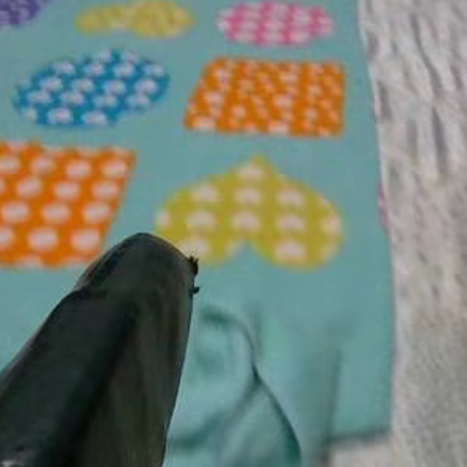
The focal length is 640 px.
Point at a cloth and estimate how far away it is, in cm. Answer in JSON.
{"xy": [155, 72], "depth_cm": 61.6}
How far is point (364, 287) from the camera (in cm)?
40.8
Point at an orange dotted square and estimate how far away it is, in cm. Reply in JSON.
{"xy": [13, 202], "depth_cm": 45.2}
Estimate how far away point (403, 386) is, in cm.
35.8
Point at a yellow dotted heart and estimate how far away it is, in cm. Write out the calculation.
Pixel: (253, 206)
Endpoints: (163, 205), (338, 216)
Span in pixels = √((338 − 163)² + (216 − 205)²) = 175 px
True span ≈ 12.7 cm
Depth = focal length × true span / span in pixels = 640 × 12.7 / 175 = 46.4 cm
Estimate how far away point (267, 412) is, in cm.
29.8
